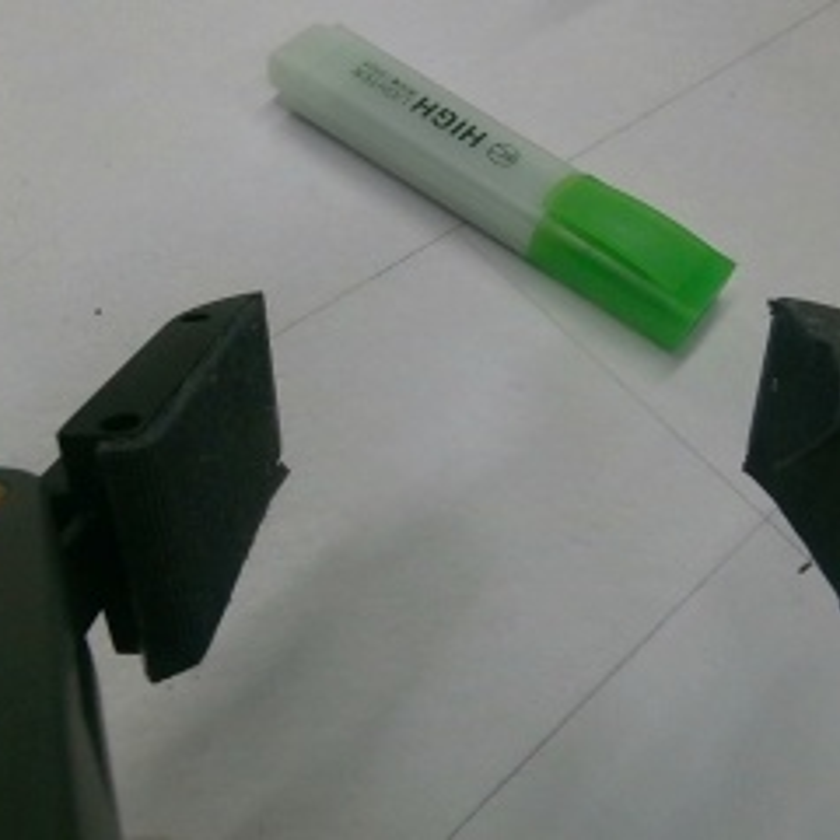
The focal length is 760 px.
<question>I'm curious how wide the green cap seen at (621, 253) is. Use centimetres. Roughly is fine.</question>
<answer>2 centimetres</answer>
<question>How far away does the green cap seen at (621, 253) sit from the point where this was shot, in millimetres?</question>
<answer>159 millimetres</answer>
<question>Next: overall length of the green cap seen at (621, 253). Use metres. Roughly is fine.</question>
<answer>0.04 metres</answer>
